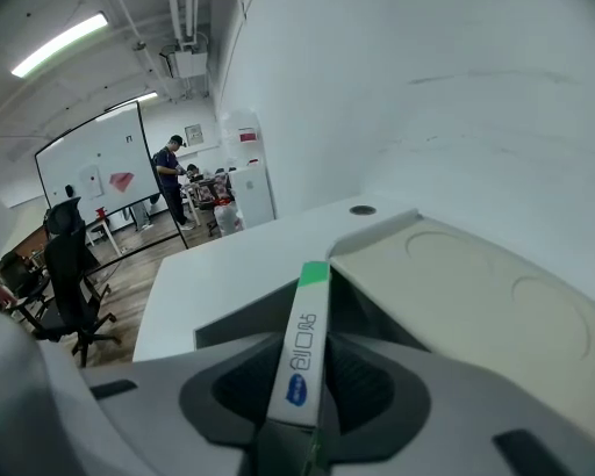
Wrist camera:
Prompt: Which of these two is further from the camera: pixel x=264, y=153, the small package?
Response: pixel x=264, y=153

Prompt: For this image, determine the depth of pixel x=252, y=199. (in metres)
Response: 1.413 metres

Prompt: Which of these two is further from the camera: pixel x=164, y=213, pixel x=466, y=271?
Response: pixel x=164, y=213

